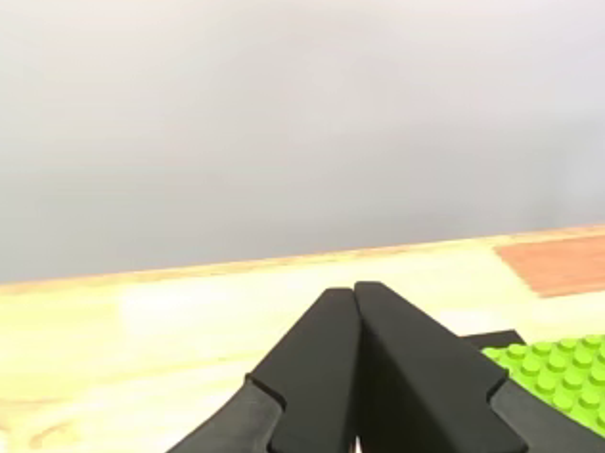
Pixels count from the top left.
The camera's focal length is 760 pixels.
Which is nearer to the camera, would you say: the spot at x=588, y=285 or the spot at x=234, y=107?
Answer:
spot at x=588, y=285
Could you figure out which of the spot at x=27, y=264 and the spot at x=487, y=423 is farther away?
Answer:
spot at x=27, y=264
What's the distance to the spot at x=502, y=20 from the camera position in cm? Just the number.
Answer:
103.5
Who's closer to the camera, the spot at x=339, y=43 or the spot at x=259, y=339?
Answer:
spot at x=259, y=339
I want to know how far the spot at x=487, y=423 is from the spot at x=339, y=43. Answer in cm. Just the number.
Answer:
96.6
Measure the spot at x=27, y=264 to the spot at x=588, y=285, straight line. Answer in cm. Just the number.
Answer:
75.7
